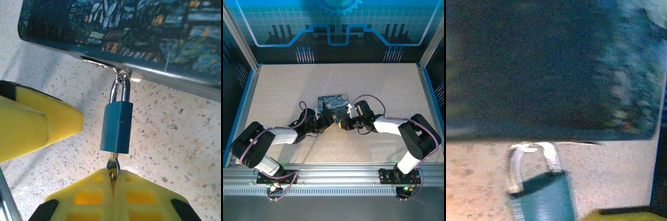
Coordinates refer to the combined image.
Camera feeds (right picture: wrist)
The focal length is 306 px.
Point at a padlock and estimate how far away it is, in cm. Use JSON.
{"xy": [540, 208], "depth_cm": 11.1}
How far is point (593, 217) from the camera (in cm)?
14.7
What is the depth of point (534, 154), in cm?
20.5
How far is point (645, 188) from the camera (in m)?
0.56
